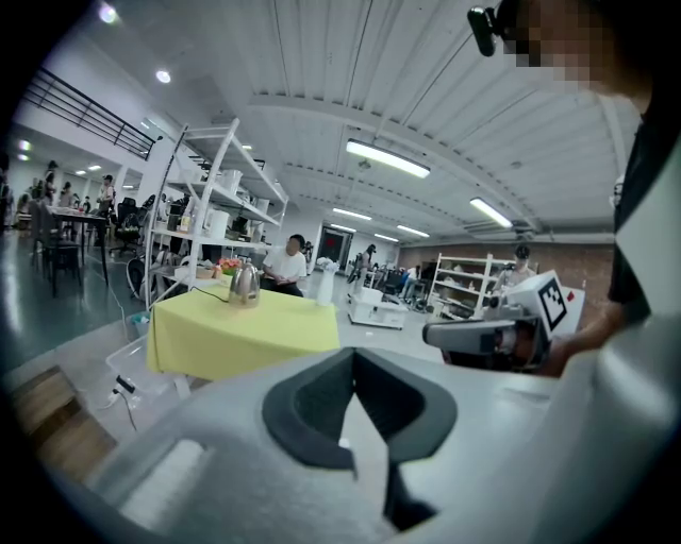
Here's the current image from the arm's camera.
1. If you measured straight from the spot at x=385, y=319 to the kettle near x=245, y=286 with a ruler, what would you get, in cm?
248.9 cm.
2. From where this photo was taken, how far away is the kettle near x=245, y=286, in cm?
67.8 cm.
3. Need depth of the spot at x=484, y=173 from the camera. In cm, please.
177.3 cm.
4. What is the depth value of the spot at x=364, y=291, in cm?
268.1 cm.
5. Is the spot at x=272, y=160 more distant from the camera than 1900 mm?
Yes.
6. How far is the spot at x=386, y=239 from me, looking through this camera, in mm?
5546 mm.
